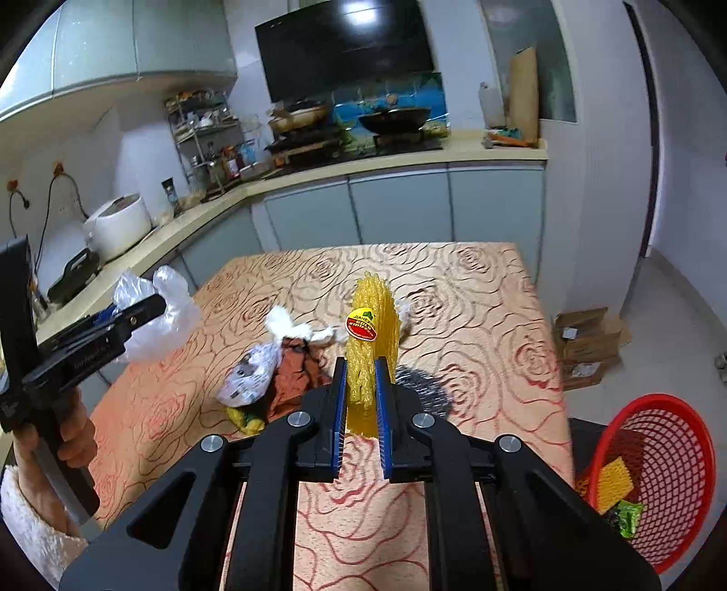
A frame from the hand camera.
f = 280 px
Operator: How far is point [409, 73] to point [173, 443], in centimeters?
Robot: A string stretched from point [409, 73] to point [173, 443] would measure 153.9 centimeters.
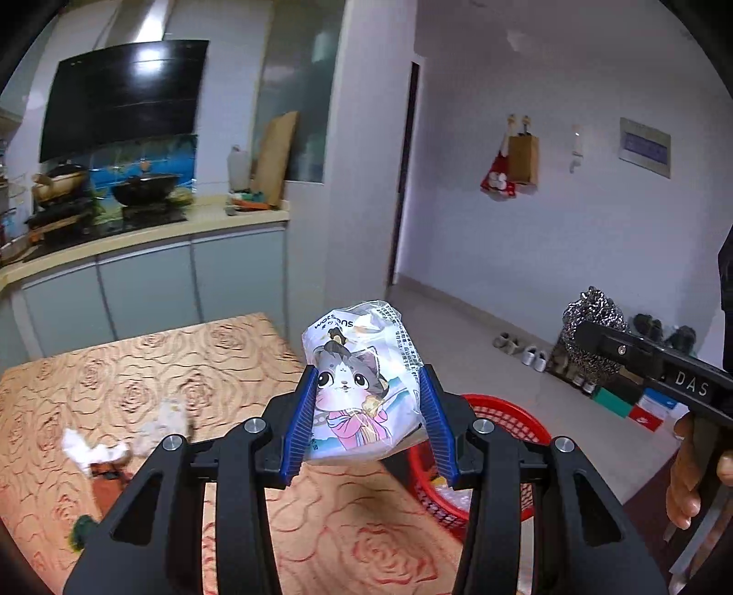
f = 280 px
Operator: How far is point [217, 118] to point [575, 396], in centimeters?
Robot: A string stretched from point [217, 118] to point [575, 396] would measure 252.2 centimeters.
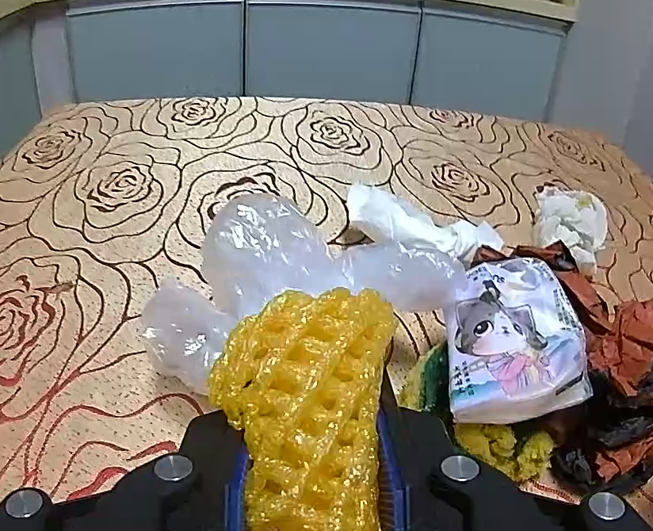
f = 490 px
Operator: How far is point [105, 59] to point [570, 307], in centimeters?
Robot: A string stretched from point [105, 59] to point [570, 307] would measure 96.0 centimeters.
